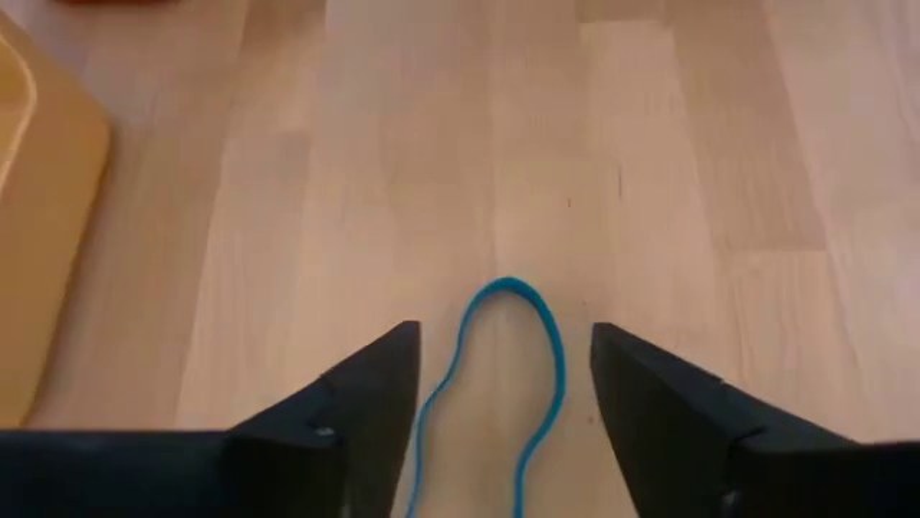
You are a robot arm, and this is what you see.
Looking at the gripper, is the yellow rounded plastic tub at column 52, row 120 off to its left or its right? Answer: Left for the yellow rounded plastic tub at column 52, row 120.
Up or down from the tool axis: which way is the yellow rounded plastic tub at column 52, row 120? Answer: Move the gripper up.
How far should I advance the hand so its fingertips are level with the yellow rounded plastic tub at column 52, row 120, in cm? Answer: About 11.6 cm along the axis.
